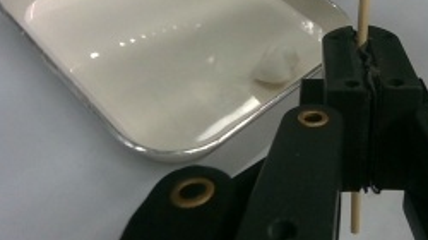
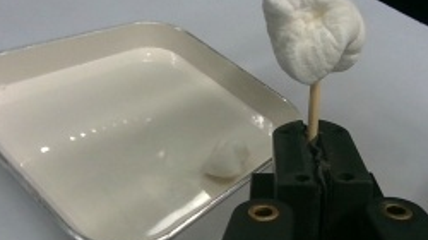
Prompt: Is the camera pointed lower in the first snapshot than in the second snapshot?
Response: Yes.

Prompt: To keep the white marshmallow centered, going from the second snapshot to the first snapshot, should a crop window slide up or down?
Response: Up.

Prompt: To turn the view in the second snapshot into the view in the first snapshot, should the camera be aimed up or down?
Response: Down.

